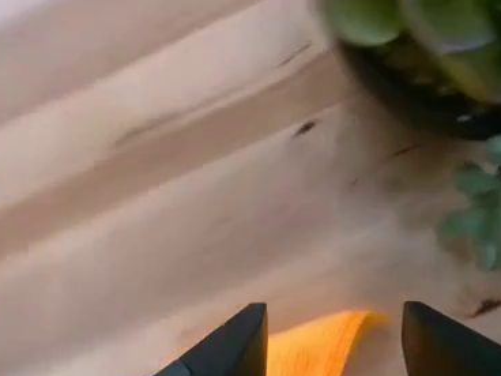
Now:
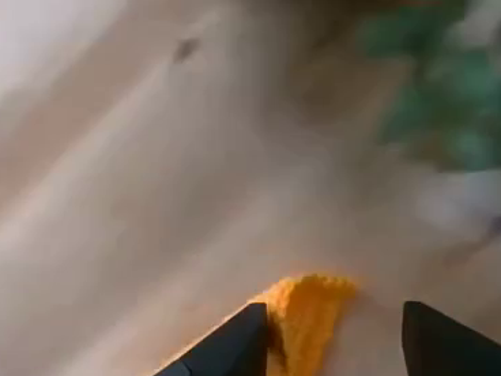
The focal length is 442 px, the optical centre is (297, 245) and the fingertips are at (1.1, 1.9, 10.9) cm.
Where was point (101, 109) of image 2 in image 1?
[232, 147]
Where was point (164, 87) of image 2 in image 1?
[282, 147]
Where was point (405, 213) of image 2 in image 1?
[426, 282]
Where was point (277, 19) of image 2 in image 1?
[378, 125]
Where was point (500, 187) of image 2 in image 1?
[493, 281]
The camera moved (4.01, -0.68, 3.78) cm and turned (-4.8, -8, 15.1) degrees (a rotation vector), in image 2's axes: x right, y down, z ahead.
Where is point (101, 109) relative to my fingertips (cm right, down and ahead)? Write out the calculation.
Same point in image 1: (232, 147)
Lens distortion: small
Without the rotation = (232, 147) rotated by (4.8, 8, -15.1) degrees = (265, 122)
Disparity in x = 265 - 101 = 164 px
Pixels from centre = 265 - 297 = -32 px
Depth = (focal length * move right - pixels from centre * move ahead) / disparity = (442 * 4.01 - (-32) * 3.78) / 164 = (1772.42 - (-120.96)) / 164 = 1893.38 / 164 = 11.5 cm
Right of the camera = (x - centre x) * depth / focal length = (101 - 297) * 11.5 / 442 = -5.1 cm
Down from the camera = (y - centre y) * depth / focal length = (109 - 245) * 11.5 / 442 = -3.5 cm
Offset = (right, down, depth) - fingertips = (-5.1, -3.5, 11.5) - (1.1, 1.9, 10.9) = (-6.2, -5.4, 0.6) cm
If I closed now, would that point be between the fingertips? no
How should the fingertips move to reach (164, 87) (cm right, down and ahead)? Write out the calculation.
Same point in image 1: (282, 147)
Lens distortion: small
Without the rotation = (282, 147) rotated by (4.8, 8, -15.1) degrees = (313, 107)
Disparity in x = 313 - 164 = 149 px
Pixels from centre = 313 - 297 = 16 px
Depth = (focal length * move right - pixels from centre * move ahead) / disparity = (442 * 4.01 - 16 * 3.78) / 149 = (1772.42 - 60.48) / 149 = 1711.94 / 149 = 11.5 cm
Right of the camera = (x - centre x) * depth / focal length = (164 - 297) * 11.5 / 442 = -3.5 cm
Down from the camera = (y - centre y) * depth / focal length = (87 - 245) * 11.5 / 442 = -4.1 cm
Offset = (right, down, depth) - fingertips = (-3.5, -4.1, 11.5) - (1.1, 1.9, 10.9) = (-4.6, -6.0, 0.6) cm
If I closed now, would that point be between the fingertips? no
